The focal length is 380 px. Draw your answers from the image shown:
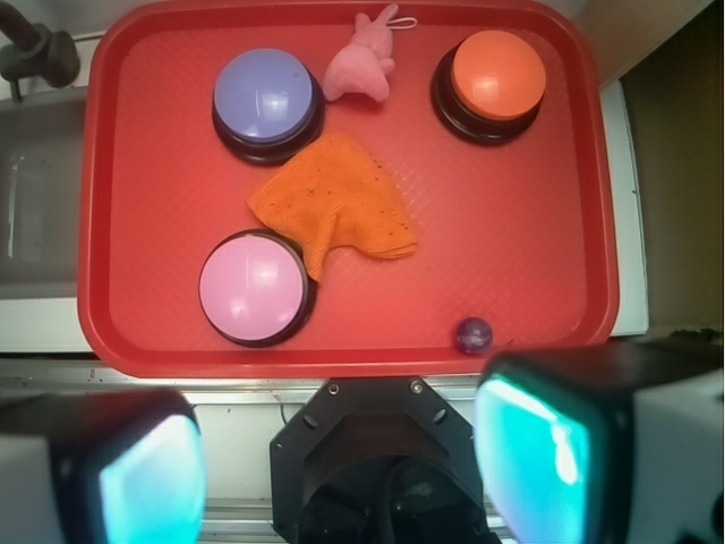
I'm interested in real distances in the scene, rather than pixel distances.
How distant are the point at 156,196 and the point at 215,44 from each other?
0.13 m

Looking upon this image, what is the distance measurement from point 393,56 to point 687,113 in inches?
8.89

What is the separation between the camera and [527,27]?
0.981ft

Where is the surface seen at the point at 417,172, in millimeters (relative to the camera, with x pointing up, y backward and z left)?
(81, -289, -57)

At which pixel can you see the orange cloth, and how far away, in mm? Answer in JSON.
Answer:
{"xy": [333, 209], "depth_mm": 247}

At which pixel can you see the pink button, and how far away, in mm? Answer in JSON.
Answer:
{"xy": [256, 285], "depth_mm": 247}

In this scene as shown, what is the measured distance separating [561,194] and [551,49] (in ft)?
0.42

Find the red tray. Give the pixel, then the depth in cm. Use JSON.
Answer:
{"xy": [568, 171], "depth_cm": 29.2}

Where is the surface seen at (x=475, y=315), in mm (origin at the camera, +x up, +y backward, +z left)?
(-29, -284, -100)

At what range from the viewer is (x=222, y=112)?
0.845 ft

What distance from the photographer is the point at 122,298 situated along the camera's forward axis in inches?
11.04

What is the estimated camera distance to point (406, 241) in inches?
10.51

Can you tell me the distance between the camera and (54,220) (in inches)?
11.23

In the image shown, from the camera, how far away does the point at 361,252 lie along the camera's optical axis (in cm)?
28.4

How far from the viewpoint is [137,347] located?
27.8 cm

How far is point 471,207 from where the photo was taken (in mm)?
288

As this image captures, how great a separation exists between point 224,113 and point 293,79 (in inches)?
2.12
